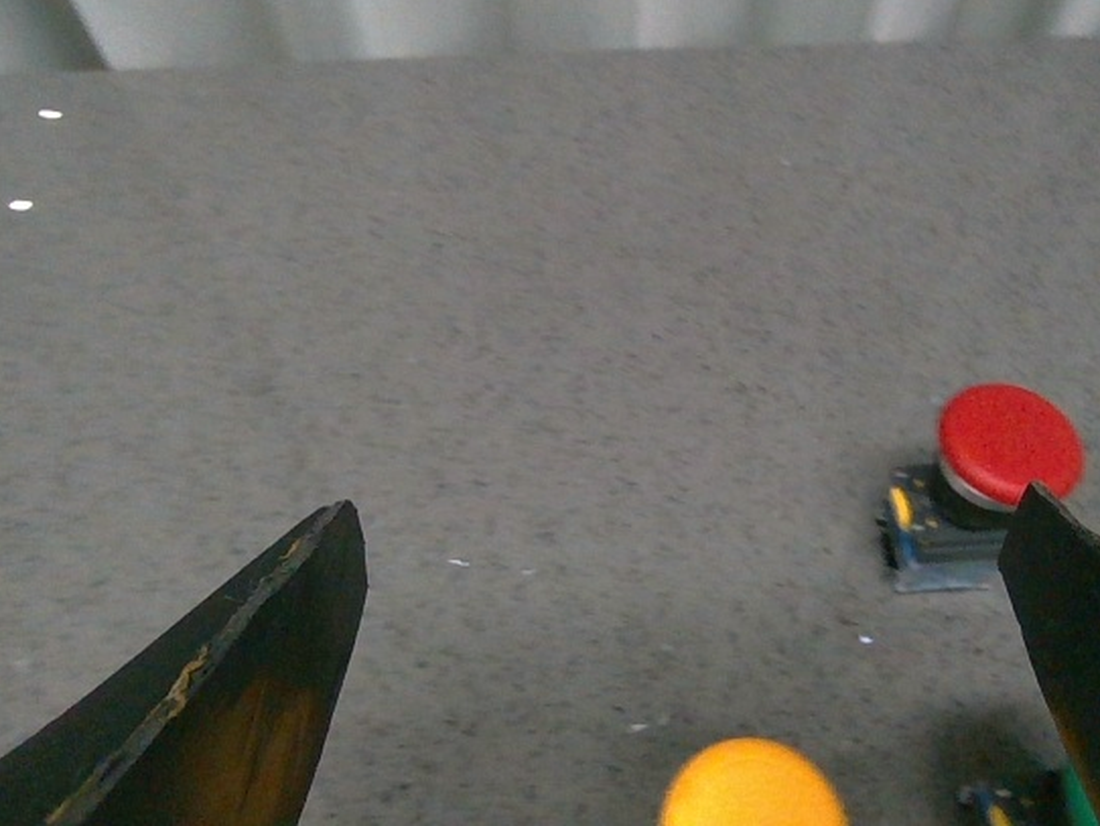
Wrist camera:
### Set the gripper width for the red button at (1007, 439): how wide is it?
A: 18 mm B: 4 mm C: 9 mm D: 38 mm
D: 38 mm

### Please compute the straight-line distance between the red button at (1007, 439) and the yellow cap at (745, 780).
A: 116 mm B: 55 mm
A: 116 mm

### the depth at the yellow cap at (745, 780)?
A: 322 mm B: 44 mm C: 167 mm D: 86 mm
C: 167 mm

